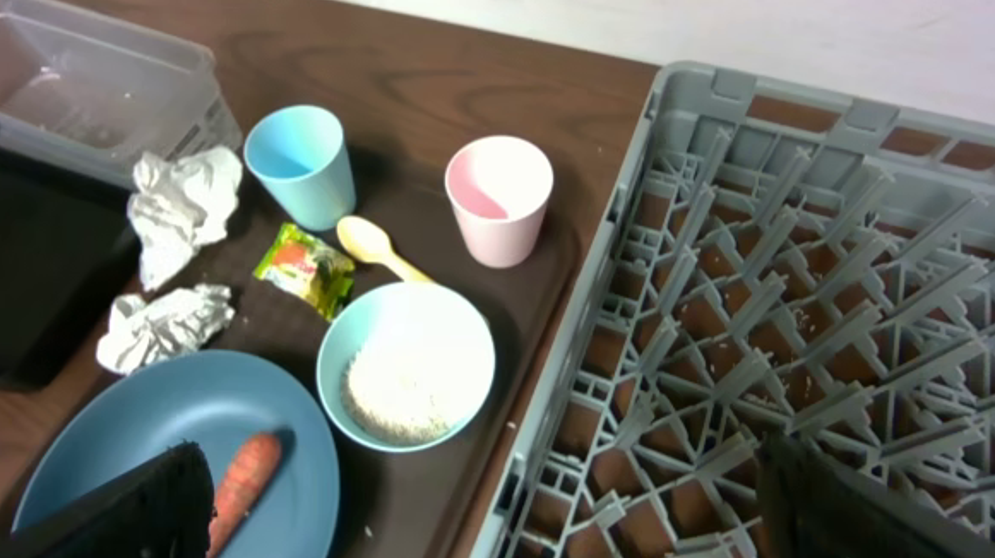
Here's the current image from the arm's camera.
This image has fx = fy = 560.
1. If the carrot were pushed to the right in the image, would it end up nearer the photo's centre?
Yes.
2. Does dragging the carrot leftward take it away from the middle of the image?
Yes.
